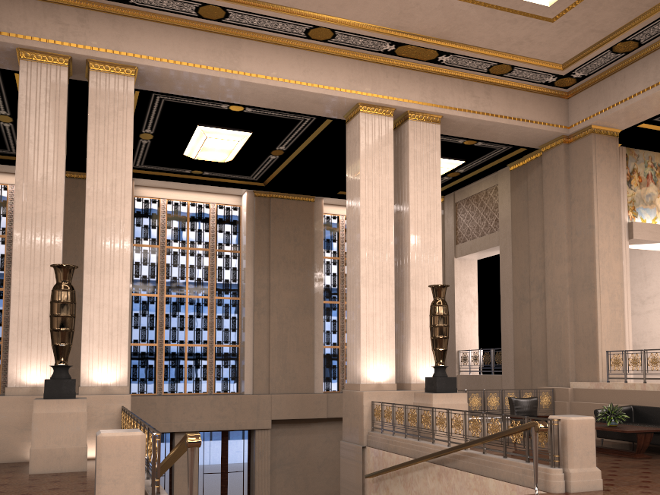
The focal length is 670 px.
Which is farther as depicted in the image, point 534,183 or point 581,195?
point 534,183

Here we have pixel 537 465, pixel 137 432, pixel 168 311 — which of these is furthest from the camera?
pixel 168 311

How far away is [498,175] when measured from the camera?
17044mm

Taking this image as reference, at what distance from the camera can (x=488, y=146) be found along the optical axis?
620 inches

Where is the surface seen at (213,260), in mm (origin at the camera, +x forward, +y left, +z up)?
(18886, 3274, -387)

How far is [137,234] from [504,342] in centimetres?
1005

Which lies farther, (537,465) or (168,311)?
(168,311)

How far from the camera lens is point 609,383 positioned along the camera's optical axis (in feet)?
41.0

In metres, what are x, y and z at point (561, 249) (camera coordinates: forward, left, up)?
(14.28, -4.95, -0.04)

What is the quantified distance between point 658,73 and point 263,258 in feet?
35.1

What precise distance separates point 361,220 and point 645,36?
235 inches

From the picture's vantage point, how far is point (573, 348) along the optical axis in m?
13.8

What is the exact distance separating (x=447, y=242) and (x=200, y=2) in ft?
33.7

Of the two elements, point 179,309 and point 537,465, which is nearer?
point 537,465

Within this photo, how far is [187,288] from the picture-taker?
18.5 meters

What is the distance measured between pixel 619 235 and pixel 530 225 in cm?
221

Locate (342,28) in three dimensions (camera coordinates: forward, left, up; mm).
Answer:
(12034, -216, 3758)

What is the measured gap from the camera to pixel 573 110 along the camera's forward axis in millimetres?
14396

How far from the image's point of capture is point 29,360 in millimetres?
10157

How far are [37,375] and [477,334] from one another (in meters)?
12.0

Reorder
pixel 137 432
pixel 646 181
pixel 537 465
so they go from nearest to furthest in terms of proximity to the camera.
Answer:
pixel 137 432, pixel 537 465, pixel 646 181

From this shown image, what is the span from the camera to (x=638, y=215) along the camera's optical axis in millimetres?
15103

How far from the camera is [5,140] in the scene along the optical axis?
15.6m
